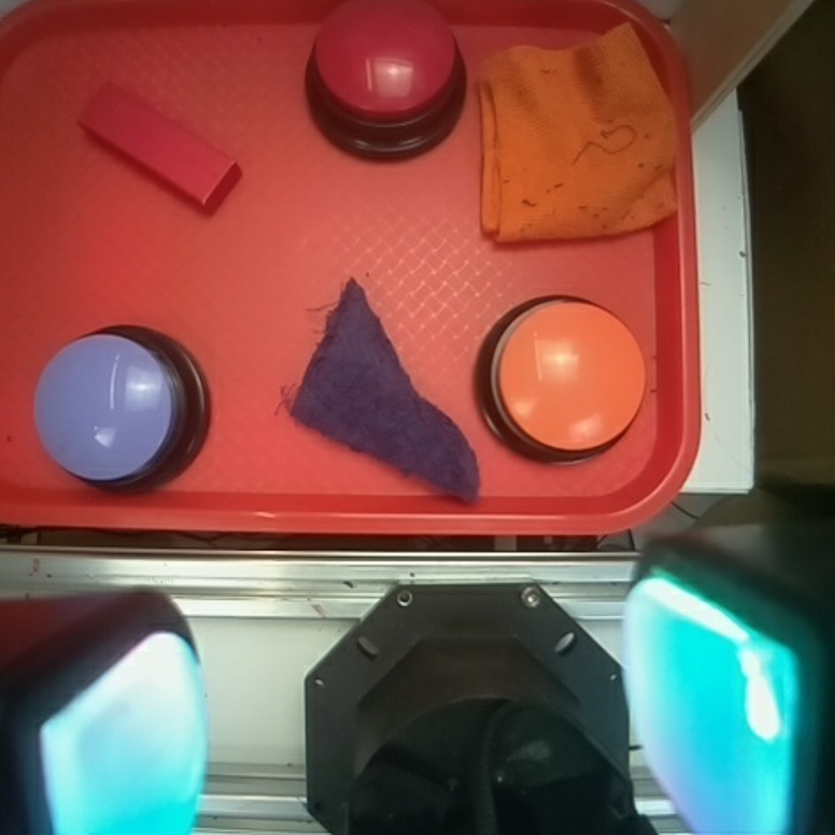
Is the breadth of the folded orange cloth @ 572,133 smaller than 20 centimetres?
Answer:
Yep.
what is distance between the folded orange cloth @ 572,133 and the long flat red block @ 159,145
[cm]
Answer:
Close to 21.0 centimetres.
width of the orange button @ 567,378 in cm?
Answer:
7.4 centimetres or so.
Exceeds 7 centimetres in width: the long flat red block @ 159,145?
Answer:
Nope.
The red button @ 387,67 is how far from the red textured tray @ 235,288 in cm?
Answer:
That's roughly 13.1 centimetres.
